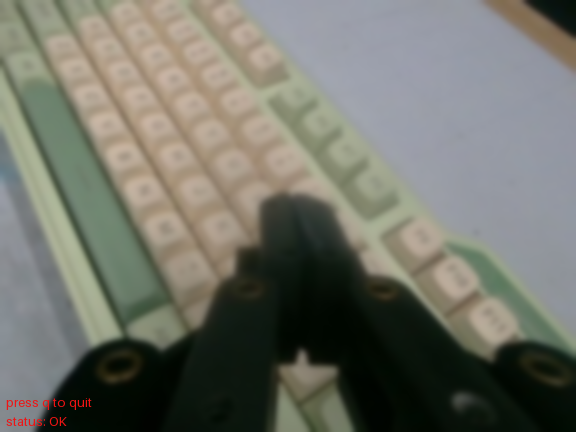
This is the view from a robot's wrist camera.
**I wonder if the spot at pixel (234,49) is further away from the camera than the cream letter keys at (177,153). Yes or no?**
Yes.

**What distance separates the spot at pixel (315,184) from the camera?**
16.2 centimetres.

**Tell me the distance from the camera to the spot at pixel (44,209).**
14.6 centimetres.

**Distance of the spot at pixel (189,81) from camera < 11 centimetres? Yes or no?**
No.

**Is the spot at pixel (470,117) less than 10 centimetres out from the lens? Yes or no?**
No.

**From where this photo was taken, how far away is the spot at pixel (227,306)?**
6.7 centimetres.

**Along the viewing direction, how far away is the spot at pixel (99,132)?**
15.8 centimetres.

